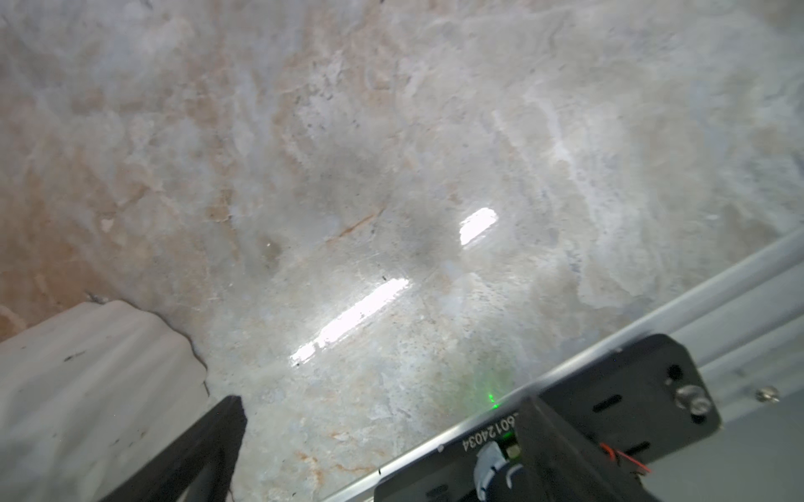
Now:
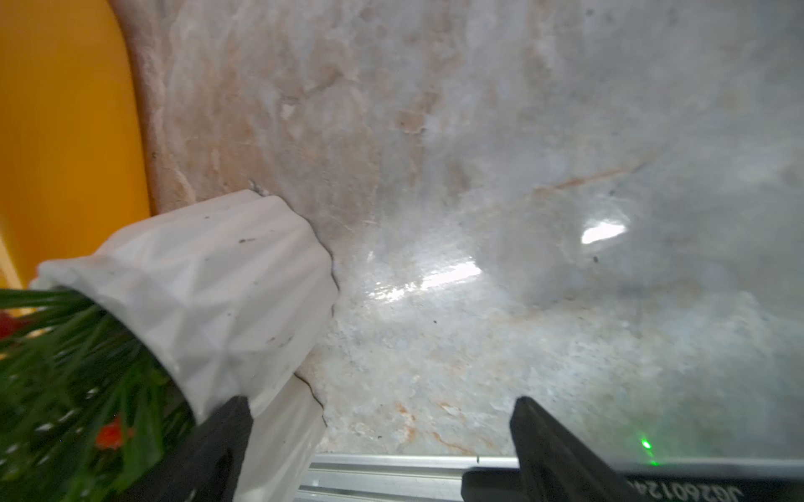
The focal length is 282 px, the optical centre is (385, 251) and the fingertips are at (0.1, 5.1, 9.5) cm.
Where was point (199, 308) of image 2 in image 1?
[16, 441]
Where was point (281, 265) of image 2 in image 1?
[121, 366]
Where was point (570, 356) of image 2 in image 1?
[402, 353]
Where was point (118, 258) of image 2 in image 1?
out of view
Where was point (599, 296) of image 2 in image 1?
[398, 303]
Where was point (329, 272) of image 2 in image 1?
[190, 353]
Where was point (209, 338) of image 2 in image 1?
[31, 467]
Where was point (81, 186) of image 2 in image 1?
out of view
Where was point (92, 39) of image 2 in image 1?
out of view
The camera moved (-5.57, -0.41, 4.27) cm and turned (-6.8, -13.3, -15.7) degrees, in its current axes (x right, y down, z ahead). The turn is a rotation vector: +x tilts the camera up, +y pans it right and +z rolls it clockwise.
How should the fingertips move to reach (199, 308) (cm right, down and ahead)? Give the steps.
Same point in image 1: (16, 441)
Lens distortion: small
Corrected for the turn = (16, 441) rotated by (6.8, 13.3, 15.7) degrees = (142, 291)
Shift in x = 142 − 199 = -57 px
Pixels from centre = 142 − 385 = -243 px
Depth = (focal length × move right − pixels from centre × move ahead) ÷ shift = (282 × (-5.57) − (-243) × 4.27) ÷ (-57) = (-1570.74 − (-1037.61)) ÷ (-57) = -533.13 ÷ (-57) = 9.4 cm
Right of the camera ≈ -6.2 cm
Down from the camera ≈ 1.7 cm
Offset = (right, down, depth) − fingertips = (-6.2, 1.7, 9.4) − (0.1, 5.1, 9.5) = (-6.3, -3.4, -0.1) cm
Between the fingers? no
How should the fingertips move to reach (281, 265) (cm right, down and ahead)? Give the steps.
Same point in image 1: (121, 366)
Lens distortion: small
Corrected for the turn = (121, 366) rotated by (6.8, 13.3, 15.7) degrees = (215, 261)
Shift in x = 215 − 281 = -66 px
Pixels from centre = 215 − 385 = -170 px
Depth = (focal length × move right − pixels from centre × move ahead) ÷ shift = (282 × (-5.57) − (-170) × 4.27) ÷ (-66) = (-1570.74 − (-725.9)) ÷ (-66) = -844.84 ÷ (-66) = 12.8 cm
Right of the camera = (x − centre x) × depth ÷ focal length = (281 − 385) × 12.8 ÷ 282 = -4.7 cm
Down from the camera = (y − centre y) × depth ÷ focal length = (265 − 251) × 12.8 ÷ 282 = 0.6 cm
Offset = (right, down, depth) − fingertips = (-4.7, 0.6, 12.8) − (0.1, 5.1, 9.5) = (-4.8, -4.5, 3.3) cm
Between the fingers? no
